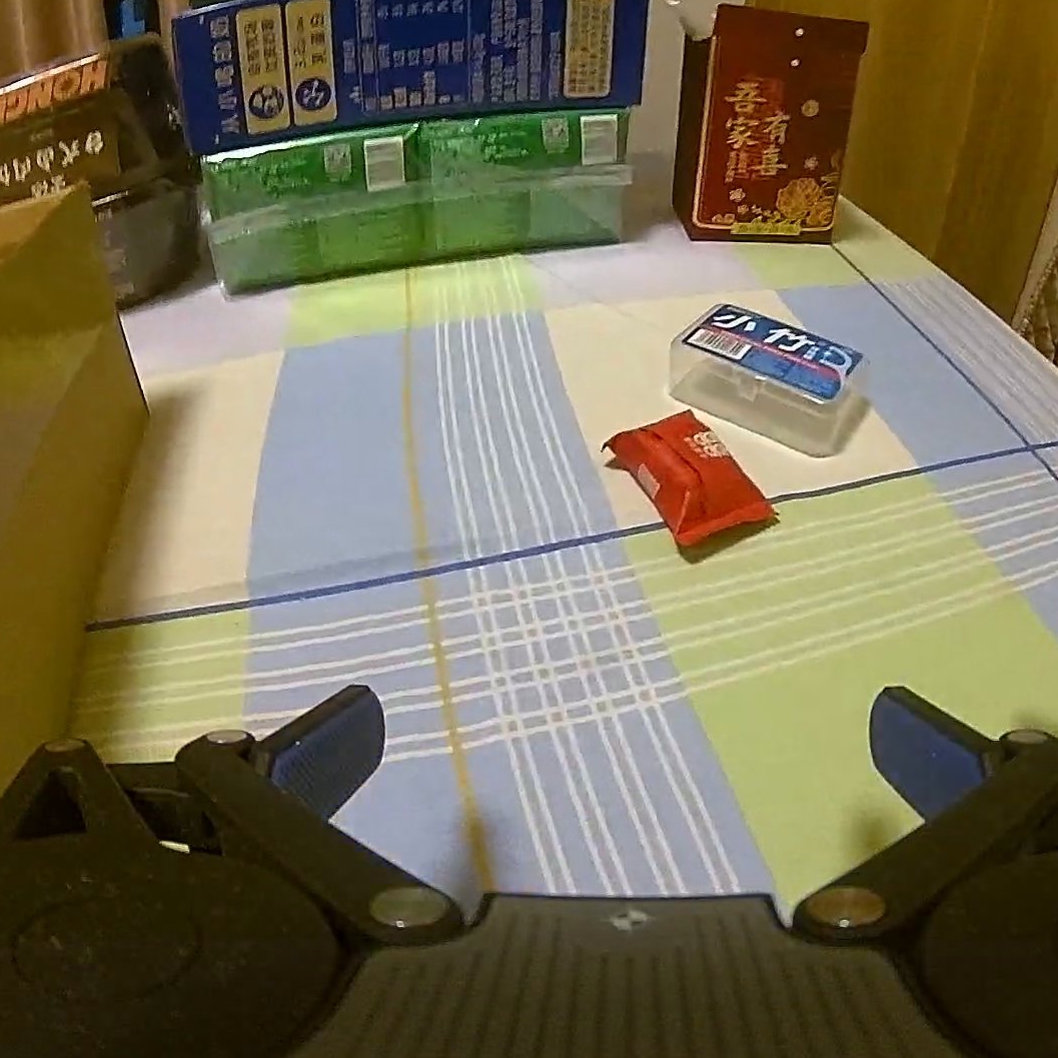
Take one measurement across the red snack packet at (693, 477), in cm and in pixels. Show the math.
Real span ≈ 3.8 cm
Edges: (656, 509), (728, 449)
Span in the image = √((728 - 656)² + (509 - 449)²) = 94 px
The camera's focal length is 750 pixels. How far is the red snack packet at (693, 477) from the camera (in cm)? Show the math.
Depth = focal length · real span / span in the image = 750 · 3.8 / 94 = 30.3 cm
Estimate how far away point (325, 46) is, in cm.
33.5
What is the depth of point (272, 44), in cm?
32.3
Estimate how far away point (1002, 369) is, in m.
0.402
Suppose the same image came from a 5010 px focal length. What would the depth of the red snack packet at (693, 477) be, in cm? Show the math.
Depth = focal length · real span / span in the image = 5010 · 3.8 / 94 = 202.5 cm
